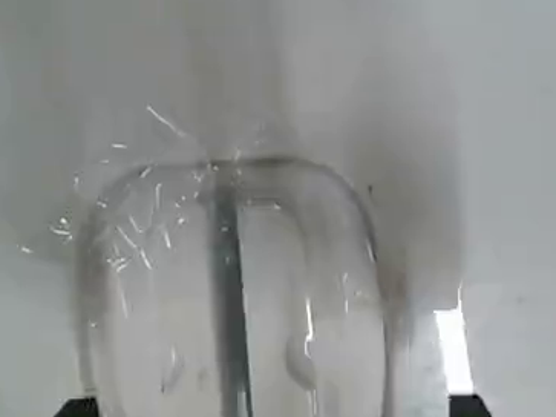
What's the spatial distance between the surface at (95, 149) and the surface at (173, 359)? 7 cm.
From this vantage point, how far off is the handle at (230, 351)? 18 cm.
distance camera the surface at (232, 281) 18 cm.
Depth reading at the surface at (189, 377)? 18 cm.
In this photo, does the surface at (95, 149) lie less than 10 cm from the point the shot was taken from? True or false? False.
